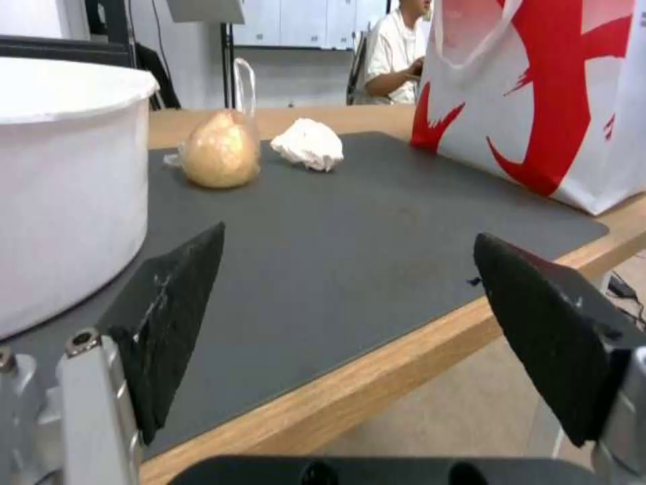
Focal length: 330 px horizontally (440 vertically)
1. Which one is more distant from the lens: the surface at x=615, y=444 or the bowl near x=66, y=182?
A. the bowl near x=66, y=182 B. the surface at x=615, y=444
A
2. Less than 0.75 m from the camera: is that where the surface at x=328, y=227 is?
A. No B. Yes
B
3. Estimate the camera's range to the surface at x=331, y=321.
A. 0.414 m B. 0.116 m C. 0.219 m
C
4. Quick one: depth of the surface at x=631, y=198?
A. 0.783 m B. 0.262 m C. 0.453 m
C
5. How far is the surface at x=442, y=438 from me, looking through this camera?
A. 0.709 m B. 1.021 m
B
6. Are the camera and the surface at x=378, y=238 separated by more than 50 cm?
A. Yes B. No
B
